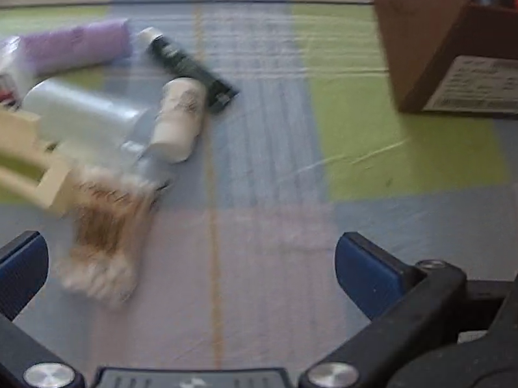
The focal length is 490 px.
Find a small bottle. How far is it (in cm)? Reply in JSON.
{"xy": [178, 119], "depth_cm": 29.6}
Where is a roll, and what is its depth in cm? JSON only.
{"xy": [78, 45], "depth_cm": 32.8}
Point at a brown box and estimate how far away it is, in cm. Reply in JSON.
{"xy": [416, 18], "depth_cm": 30.0}
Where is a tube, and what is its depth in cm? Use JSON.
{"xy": [194, 73], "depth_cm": 33.5}
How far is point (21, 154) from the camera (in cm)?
27.4
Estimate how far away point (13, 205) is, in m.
0.288
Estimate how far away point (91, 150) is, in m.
0.302
